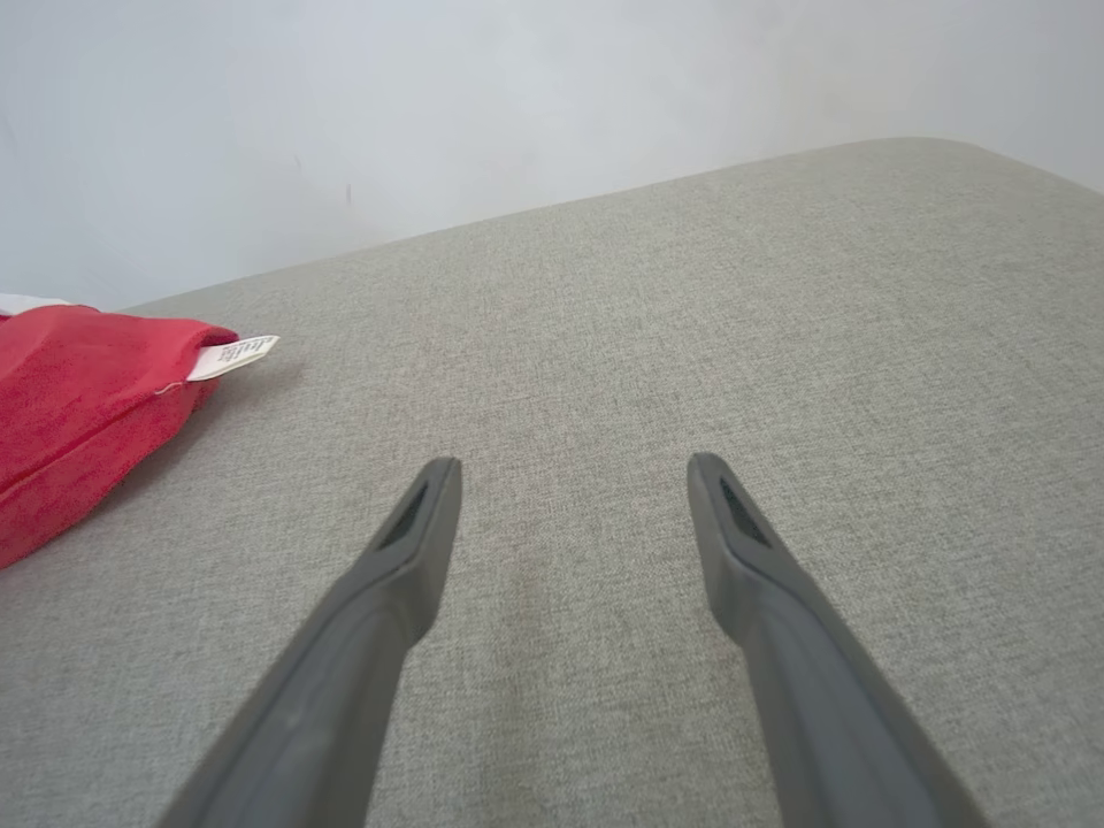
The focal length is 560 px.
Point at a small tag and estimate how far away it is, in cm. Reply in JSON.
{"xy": [222, 358], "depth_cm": 22.4}
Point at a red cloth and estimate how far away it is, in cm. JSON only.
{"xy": [18, 406], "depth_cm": 18.0}
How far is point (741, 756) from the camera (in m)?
0.119
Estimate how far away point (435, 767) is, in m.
0.128
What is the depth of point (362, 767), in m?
0.067
